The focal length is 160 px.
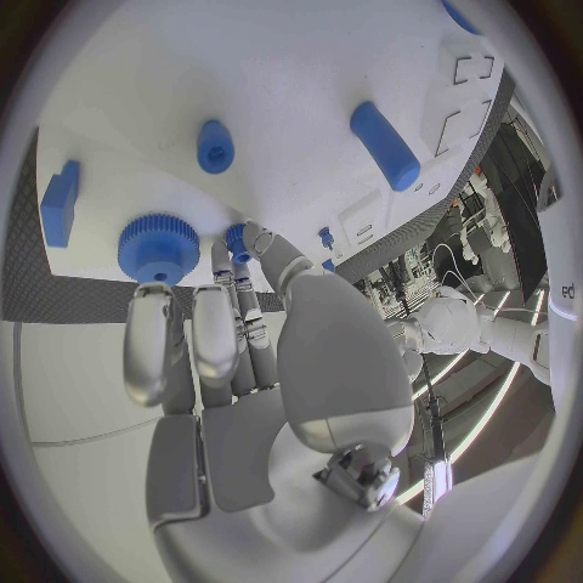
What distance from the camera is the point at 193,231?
0.352 ft

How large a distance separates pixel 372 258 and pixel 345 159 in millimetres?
390

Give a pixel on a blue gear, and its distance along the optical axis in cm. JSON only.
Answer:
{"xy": [158, 249], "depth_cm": 8.4}

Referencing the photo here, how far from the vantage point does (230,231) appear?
121 millimetres

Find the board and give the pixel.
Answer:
(292, 73)

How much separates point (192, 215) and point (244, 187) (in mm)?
40

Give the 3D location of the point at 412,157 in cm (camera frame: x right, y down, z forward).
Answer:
(5.7, -4.9, 5.2)

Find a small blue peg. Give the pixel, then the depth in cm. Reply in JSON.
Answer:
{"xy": [236, 241], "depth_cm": 12.0}

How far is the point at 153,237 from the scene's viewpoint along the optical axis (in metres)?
0.079

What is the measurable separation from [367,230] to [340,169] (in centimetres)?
14.2

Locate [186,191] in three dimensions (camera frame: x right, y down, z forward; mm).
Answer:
(-58, -47, 78)

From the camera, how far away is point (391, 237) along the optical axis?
12.85 inches

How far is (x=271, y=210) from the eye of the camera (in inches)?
4.64

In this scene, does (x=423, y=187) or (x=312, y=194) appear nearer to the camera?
(x=312, y=194)

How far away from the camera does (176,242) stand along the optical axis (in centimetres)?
9.3

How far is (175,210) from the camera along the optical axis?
0.281 ft

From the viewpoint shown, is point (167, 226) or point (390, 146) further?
point (167, 226)

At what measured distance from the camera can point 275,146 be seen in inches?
2.82

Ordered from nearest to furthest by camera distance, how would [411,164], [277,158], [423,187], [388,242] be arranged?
[411,164], [277,158], [423,187], [388,242]

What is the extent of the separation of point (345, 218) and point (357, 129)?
11.2 centimetres
